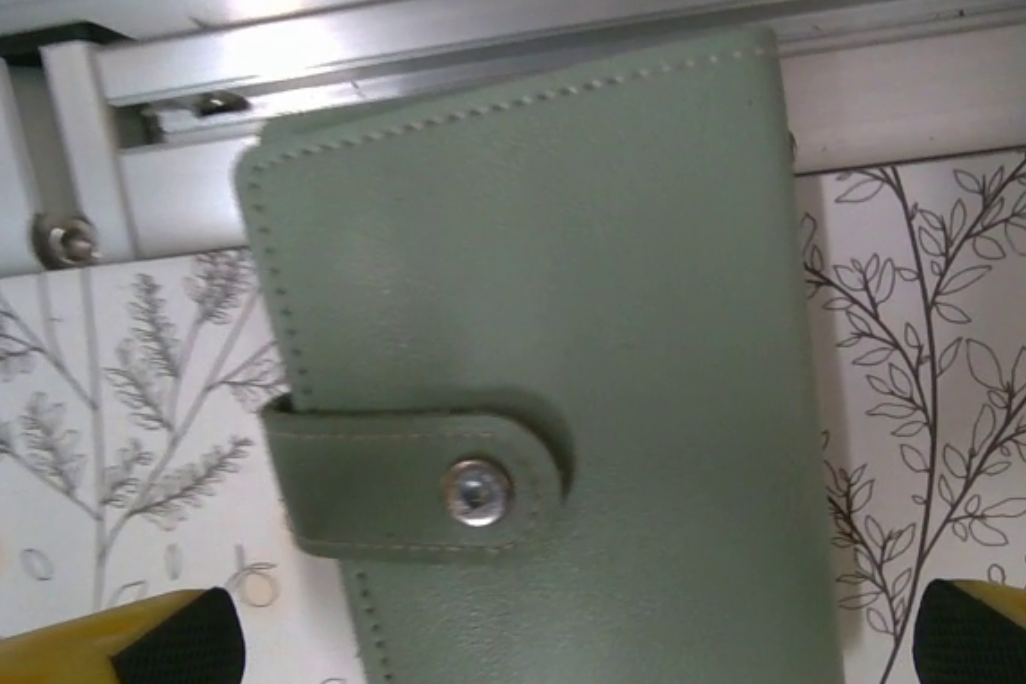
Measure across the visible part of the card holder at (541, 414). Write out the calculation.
Real size: about 7.7 cm
Edges: (272, 457), (813, 395)
Size in the image = sqrt((813 - 272)^2 + (457 - 395)^2) = 545 px
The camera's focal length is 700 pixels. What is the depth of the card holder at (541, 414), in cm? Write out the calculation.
Distance from the camera = focal length * real size / size in the image = 700 * 7.7 / 545 = 9.9 cm
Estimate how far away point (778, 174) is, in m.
0.09
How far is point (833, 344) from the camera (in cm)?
10.9
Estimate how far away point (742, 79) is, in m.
0.09
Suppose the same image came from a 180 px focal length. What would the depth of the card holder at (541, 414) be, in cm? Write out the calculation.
Distance from the camera = focal length * real size / size in the image = 180 * 7.7 / 545 = 2.5 cm
